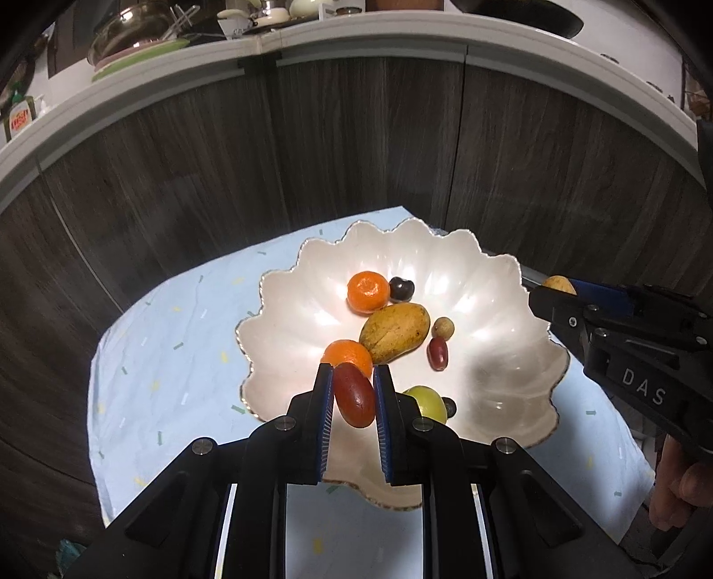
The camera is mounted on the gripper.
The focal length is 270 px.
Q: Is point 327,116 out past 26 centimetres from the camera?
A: yep
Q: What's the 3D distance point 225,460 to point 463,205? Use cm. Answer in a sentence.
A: The distance of point 225,460 from point 463,205 is about 45.5 centimetres.
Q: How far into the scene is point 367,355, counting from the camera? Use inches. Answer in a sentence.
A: The distance from the camera to point 367,355 is 8.8 inches.
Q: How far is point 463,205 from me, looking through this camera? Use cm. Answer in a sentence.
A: Looking through the camera, point 463,205 is about 40.5 centimetres away.
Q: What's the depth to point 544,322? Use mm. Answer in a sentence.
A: Point 544,322 has a depth from the camera of 210 millimetres.
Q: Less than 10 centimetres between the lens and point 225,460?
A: yep
